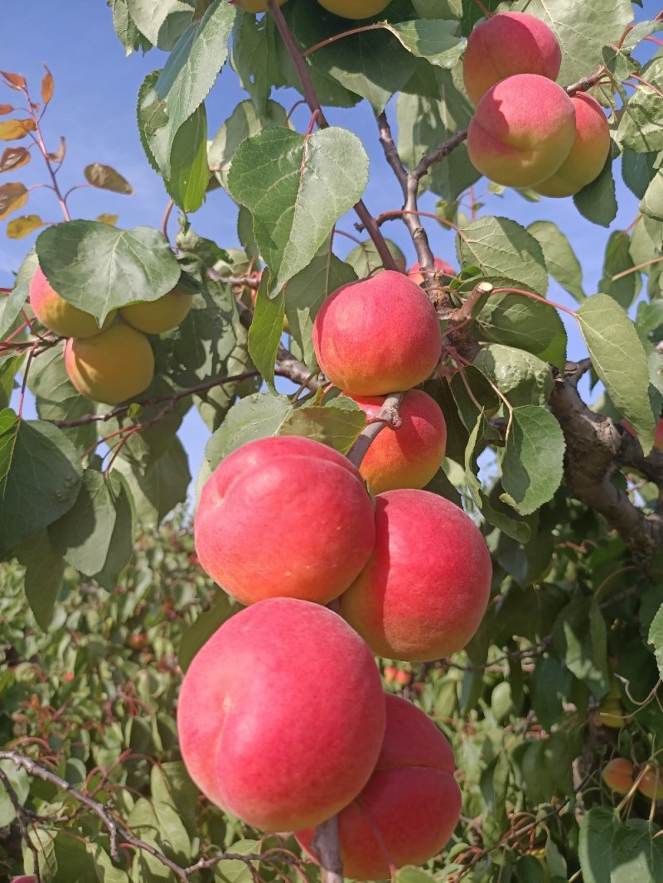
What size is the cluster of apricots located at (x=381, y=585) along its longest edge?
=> approx. 15.8 cm
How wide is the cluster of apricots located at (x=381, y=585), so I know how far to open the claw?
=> approx. 7.6 cm
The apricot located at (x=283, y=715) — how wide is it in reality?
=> approx. 5.0 cm
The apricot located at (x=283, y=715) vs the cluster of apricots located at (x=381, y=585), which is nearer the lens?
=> the apricot
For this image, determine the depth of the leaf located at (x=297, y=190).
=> approx. 41.4 cm
